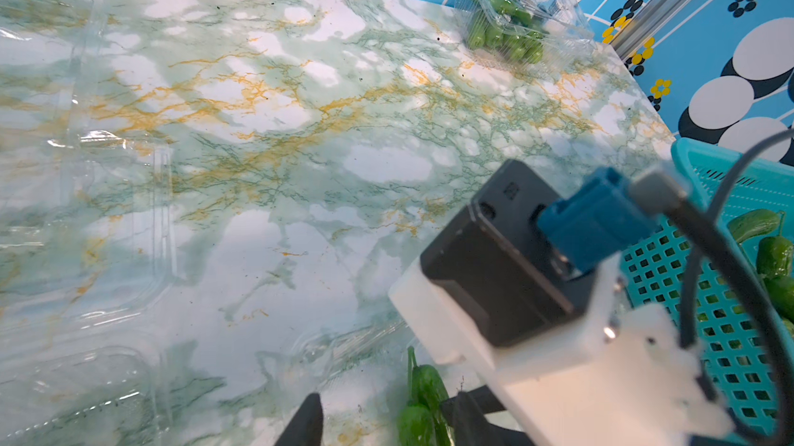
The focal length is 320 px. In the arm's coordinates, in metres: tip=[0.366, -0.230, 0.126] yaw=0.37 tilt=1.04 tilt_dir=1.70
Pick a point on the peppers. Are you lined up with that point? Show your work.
Peppers: at (419, 424)
Where the gripper would land if it went straight down: (310, 418)
Gap right in the picture ≈ 0.056 m
Gap up in the picture ≈ -0.002 m
Picture right, in the arm's axes = (cos(yaw), sin(yaw)) = (cos(0.37), sin(0.37)) = (0.932, 0.362)
Picture up, in the arm's axes = (-sin(yaw), cos(yaw)) = (-0.362, 0.932)
Move = gap right * picture right + gap up * picture up = 0.056 * (0.932, 0.362) + (-0.002) * (-0.362, 0.932) = (0.053, 0.018) m
Goal = tip + move = (0.366, -0.230) + (0.053, 0.018) = (0.419, -0.212) m
Length of the move = sqrt(0.053^2 + 0.018^2) = 0.056 m
Lined up (within 0.02 m)? 0.056 >= 0.02, so no
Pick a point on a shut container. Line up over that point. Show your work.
Shut container: at (514, 18)
Where the gripper would land if it went straight down: (310, 418)
Gap right in the picture ≈ 0.183 m
Gap up in the picture ≈ 0.391 m
Picture right, in the arm's axes = (cos(yaw), sin(yaw)) = (cos(0.37), sin(0.37)) = (0.932, 0.362)
Picture up, in the arm's axes = (-sin(yaw), cos(yaw)) = (-0.362, 0.932)
Move = gap right * picture right + gap up * picture up = 0.183 * (0.932, 0.362) + 0.391 * (-0.362, 0.932) = (0.029, 0.431) m
Goal = tip + move = (0.366, -0.230) + (0.029, 0.431) = (0.395, 0.201) m
Length of the move = sqrt(0.029^2 + 0.431^2) = 0.432 m
Lined up before moving (within 0.02 m)? 0.432 >= 0.02, so no
